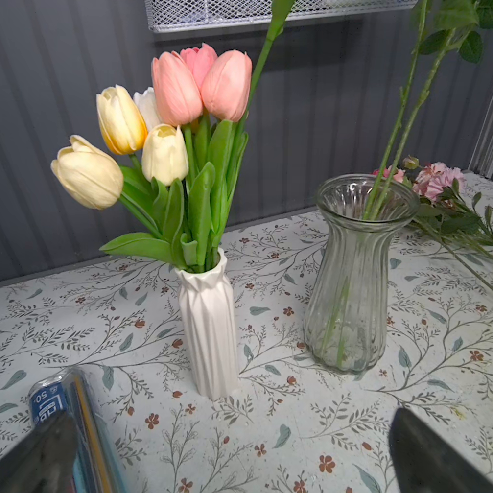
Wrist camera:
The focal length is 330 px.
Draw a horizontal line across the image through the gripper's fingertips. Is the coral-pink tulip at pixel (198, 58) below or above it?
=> above
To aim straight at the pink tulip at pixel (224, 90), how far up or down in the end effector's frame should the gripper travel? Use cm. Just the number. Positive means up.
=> 7.1
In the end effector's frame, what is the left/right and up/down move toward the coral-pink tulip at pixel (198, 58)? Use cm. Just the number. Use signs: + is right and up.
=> -2.2, 8.9
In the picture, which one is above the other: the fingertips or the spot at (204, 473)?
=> the fingertips
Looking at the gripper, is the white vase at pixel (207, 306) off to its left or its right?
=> left
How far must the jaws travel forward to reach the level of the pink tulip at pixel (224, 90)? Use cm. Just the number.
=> 18.0
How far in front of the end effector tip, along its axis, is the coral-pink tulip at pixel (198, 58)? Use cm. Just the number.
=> 20.6
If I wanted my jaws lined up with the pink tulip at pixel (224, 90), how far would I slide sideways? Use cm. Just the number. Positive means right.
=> -0.3
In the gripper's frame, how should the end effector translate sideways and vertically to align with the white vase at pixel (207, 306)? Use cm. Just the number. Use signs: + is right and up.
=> -2.0, -11.1
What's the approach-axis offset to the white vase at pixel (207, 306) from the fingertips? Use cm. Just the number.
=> 19.3
